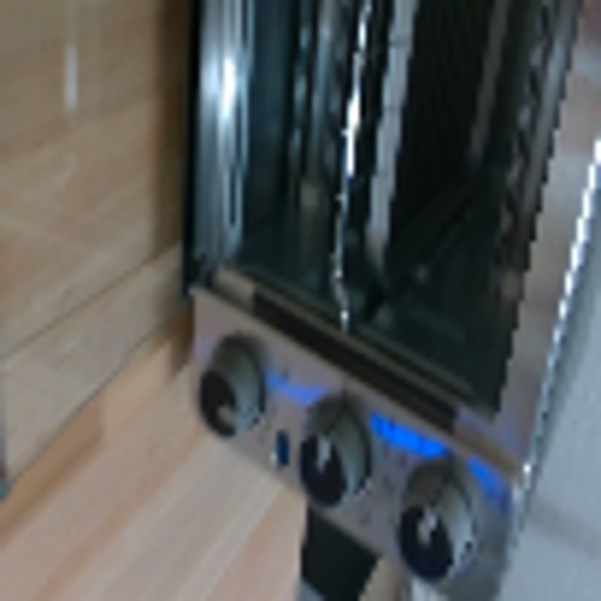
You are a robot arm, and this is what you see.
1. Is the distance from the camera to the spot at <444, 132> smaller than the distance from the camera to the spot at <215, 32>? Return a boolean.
false
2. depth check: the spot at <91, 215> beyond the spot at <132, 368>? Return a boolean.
false
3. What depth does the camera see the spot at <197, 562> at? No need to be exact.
That's 55 cm.
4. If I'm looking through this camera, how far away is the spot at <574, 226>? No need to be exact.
32 cm or so.
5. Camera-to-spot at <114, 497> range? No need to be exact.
About 42 cm from the camera.
